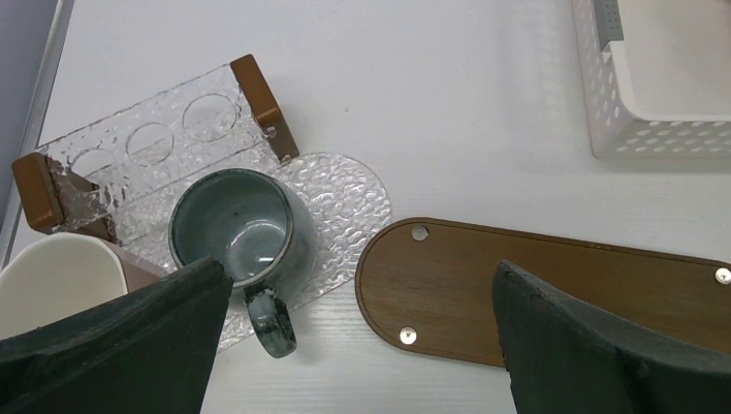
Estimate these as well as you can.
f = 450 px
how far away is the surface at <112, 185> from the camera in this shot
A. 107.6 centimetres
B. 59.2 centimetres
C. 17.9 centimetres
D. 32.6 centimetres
D.
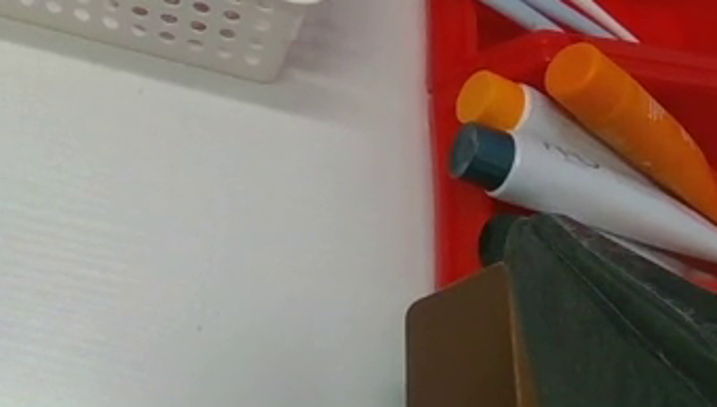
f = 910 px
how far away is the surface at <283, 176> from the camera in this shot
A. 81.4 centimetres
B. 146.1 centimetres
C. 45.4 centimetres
C.
